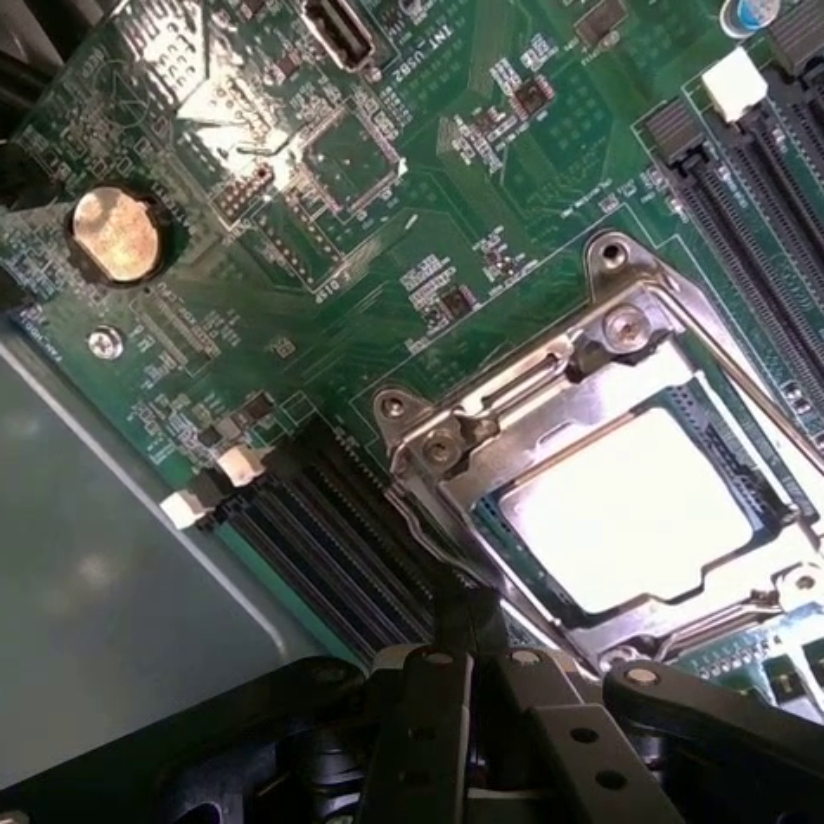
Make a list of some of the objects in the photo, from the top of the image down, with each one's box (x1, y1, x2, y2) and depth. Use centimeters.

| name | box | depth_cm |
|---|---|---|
| silver screw | [602, 305, 651, 353] | 13.0 |
| silver screw | [87, 325, 125, 362] | 15.9 |
| silver screw | [381, 396, 405, 419] | 15.3 |
| silver screw | [424, 433, 459, 466] | 14.9 |
| silver screw | [625, 668, 660, 686] | 10.1 |

